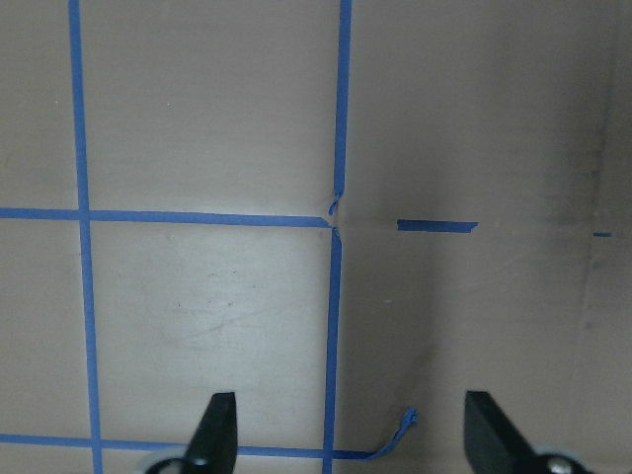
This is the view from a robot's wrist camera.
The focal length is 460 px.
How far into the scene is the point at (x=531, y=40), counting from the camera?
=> The estimated depth of the point at (x=531, y=40) from the camera is 39.8cm.
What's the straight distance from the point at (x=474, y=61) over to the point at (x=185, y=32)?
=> The distance separating the point at (x=474, y=61) and the point at (x=185, y=32) is roughly 25.8cm.
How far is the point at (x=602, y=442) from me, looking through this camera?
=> From where the picture was taken, the point at (x=602, y=442) is about 46.0cm away.
